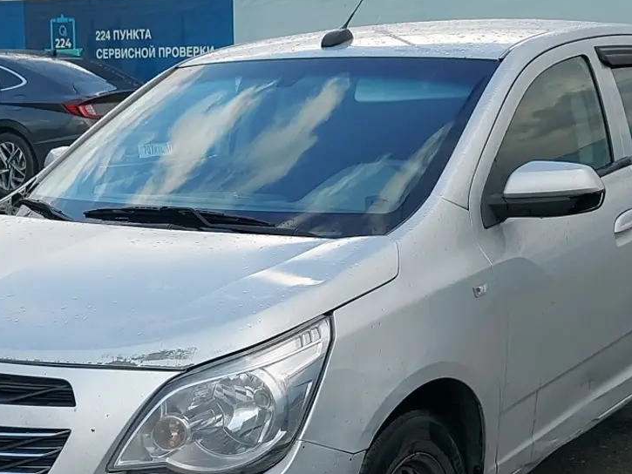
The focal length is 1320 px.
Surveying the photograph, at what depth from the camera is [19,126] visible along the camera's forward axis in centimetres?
1377

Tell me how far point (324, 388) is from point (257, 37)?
40.5 feet

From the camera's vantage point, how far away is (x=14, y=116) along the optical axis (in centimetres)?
1383

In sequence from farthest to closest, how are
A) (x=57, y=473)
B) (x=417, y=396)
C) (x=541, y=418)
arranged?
(x=541, y=418)
(x=417, y=396)
(x=57, y=473)

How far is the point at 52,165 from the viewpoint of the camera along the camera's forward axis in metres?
4.82

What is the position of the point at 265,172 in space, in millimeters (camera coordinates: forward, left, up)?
(4158, 160, 200)

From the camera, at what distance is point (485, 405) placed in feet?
12.4

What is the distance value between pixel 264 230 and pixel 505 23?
1730mm

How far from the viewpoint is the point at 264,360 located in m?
3.09

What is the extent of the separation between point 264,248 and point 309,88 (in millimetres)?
1012

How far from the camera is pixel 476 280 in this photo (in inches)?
148

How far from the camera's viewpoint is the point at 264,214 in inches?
154

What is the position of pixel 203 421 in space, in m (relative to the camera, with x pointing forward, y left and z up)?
(3.04, 0.26, -0.43)

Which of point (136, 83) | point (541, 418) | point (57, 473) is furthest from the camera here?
point (136, 83)

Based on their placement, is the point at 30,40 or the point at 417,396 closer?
the point at 417,396

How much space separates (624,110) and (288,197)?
5.13 ft

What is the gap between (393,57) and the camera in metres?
4.51

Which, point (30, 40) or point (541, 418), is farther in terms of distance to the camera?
point (30, 40)

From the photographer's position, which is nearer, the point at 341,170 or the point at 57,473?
the point at 57,473

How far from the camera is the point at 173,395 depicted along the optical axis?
3015mm

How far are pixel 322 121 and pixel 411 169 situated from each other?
46 cm

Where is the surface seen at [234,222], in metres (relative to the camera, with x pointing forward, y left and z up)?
(3.88, 0.24, 0.04)

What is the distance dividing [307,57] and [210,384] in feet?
6.28
